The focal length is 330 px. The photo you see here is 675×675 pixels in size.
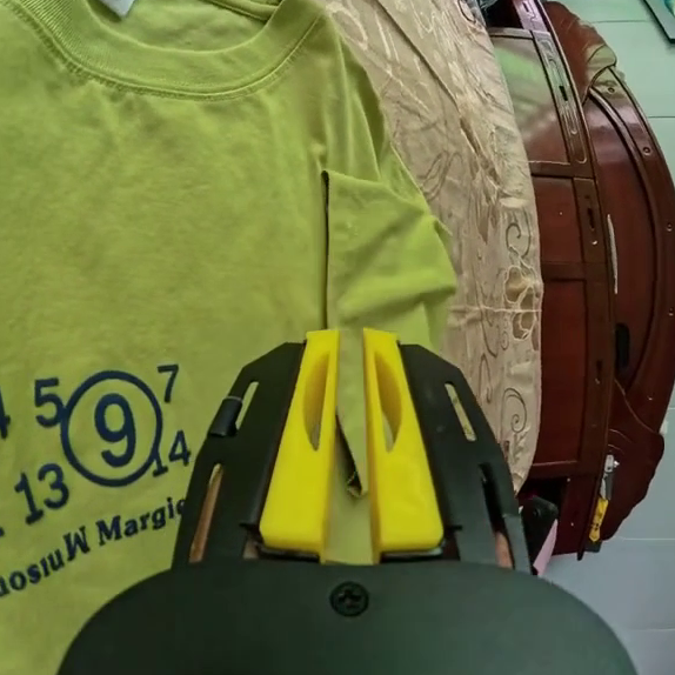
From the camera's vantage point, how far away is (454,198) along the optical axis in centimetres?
60.8

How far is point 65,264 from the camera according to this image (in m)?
0.123

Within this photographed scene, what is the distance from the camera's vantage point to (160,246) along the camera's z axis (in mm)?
166

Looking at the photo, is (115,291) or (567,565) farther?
(567,565)

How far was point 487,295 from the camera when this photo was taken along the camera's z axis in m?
0.838

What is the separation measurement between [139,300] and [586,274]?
1.457 meters

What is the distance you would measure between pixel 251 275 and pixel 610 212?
5.441 feet

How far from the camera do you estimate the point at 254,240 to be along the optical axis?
221 mm

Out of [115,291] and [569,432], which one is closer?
[115,291]

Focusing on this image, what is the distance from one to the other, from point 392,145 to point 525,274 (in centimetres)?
91.0

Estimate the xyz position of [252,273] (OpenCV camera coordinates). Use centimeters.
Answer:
(-5.9, -4.4, 22.0)

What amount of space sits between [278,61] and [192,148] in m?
0.133

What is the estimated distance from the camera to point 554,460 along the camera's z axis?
3.741 ft

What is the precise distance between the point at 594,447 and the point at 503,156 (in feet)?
4.027

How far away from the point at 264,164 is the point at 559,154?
58.35 inches

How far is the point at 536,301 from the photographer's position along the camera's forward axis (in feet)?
3.566

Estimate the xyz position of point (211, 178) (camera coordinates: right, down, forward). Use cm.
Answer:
(-8.2, -10.2, 18.9)

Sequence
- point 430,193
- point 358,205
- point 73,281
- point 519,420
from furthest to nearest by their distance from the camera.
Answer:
point 519,420
point 430,193
point 358,205
point 73,281

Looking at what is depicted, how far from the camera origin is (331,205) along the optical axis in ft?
0.931

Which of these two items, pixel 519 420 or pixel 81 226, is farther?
pixel 519 420

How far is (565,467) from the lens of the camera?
1123 mm

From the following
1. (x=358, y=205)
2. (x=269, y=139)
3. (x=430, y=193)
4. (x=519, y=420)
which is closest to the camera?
(x=269, y=139)

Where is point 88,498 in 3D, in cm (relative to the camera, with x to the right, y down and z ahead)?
(-12.6, 8.0, 12.7)
